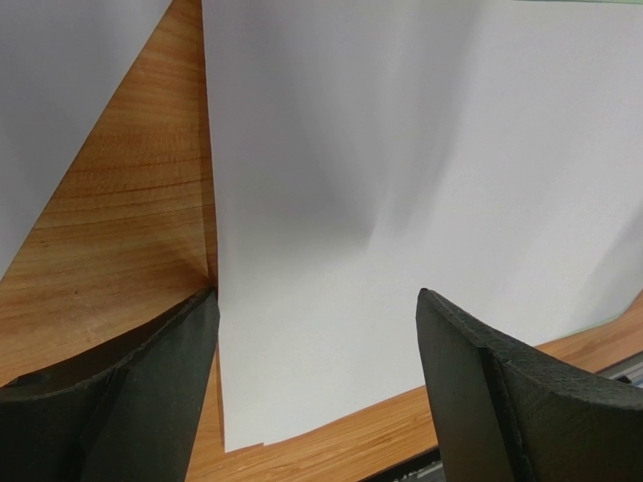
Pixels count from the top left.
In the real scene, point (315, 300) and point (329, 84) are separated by three inches, point to point.
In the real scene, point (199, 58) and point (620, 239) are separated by eleven inches, point to point.
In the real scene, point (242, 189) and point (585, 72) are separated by five inches, point to point.
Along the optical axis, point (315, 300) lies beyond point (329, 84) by two inches.
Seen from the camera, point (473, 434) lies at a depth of four inches.
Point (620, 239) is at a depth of ten inches.
